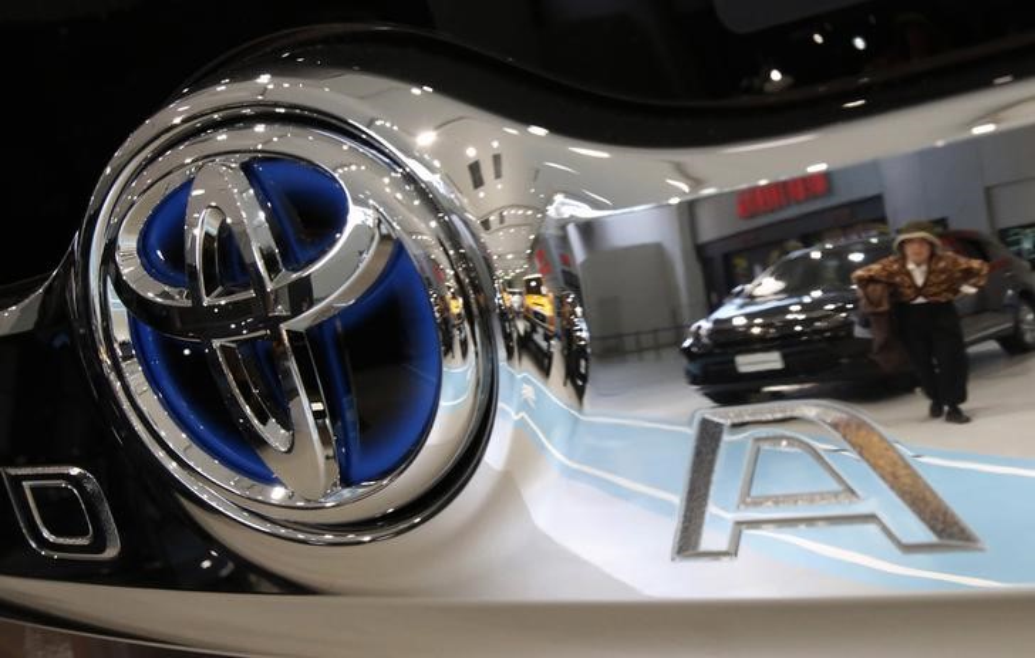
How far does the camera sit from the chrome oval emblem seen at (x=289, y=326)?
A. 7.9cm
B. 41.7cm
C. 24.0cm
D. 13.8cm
B
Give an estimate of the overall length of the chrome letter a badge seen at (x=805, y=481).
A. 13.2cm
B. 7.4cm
B
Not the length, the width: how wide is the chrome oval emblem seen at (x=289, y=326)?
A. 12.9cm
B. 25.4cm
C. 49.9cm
A
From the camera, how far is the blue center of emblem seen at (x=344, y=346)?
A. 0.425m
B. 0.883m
A
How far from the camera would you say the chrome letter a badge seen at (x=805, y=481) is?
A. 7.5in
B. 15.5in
B
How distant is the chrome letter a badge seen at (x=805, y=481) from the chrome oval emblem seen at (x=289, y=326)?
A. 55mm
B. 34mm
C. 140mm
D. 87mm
C
